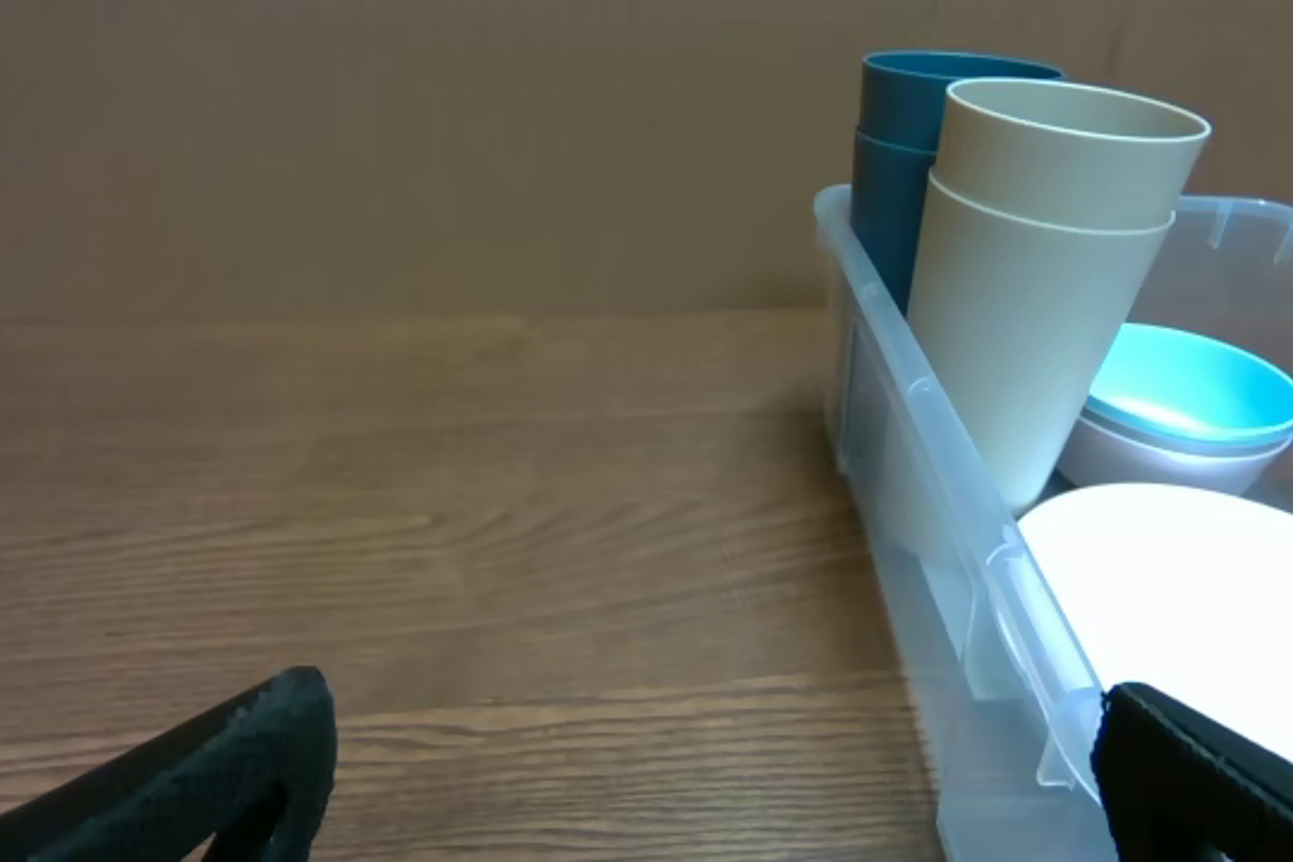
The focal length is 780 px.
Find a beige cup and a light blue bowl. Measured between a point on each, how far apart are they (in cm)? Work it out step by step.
Beige cup: at (1071, 154), depth ≈ 24.9 cm
Light blue bowl: at (1184, 391), depth ≈ 42.5 cm
Offset in the image plane ≈ 15.7 cm
Depth offset = 42.5 − 24.9 = 17.6 cm
Distance = √(offset in the image plane² + depth offset²) = √(15.7² + 17.6²) = 23.6 cm
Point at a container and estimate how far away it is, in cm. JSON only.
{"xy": [1270, 278], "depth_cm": 44.2}
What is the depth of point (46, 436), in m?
0.44
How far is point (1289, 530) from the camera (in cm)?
34.1
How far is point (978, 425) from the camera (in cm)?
32.2
